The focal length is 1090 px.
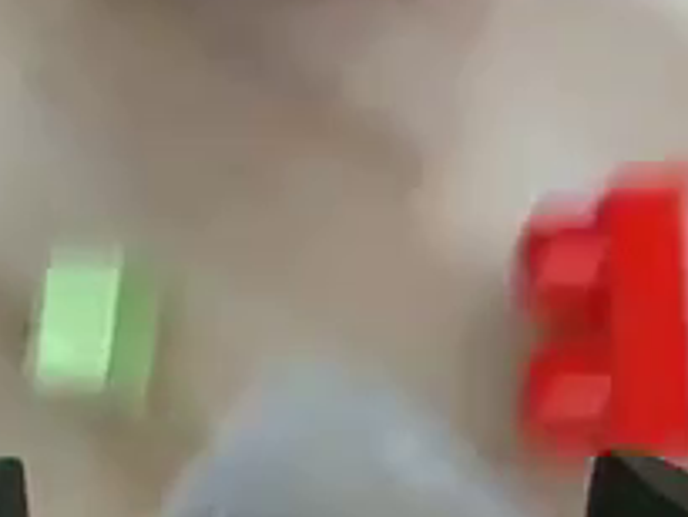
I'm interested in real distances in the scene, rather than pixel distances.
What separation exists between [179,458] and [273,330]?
0.137 feet

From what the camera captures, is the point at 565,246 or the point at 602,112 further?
the point at 602,112

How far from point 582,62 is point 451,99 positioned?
0.115 feet

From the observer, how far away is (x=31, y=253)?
0.31 m

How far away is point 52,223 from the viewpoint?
30.8 cm

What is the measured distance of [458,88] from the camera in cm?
30.2

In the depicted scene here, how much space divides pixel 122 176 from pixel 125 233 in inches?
0.67

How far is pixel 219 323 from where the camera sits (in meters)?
0.29

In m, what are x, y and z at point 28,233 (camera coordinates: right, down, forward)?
(-0.091, -0.007, 0.308)

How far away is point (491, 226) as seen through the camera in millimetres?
290

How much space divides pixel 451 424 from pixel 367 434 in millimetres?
21

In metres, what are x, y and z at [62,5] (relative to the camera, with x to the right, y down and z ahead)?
(-0.085, -0.076, 0.327)

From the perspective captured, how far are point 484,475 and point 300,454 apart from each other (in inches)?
1.83

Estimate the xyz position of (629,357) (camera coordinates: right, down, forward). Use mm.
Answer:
(61, 22, 244)

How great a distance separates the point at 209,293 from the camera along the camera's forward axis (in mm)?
295

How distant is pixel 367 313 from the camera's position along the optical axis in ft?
0.94

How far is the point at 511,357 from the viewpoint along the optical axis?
280 millimetres

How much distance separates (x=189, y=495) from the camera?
0.28 metres

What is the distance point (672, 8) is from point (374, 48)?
0.256 feet

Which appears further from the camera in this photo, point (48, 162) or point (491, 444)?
point (48, 162)
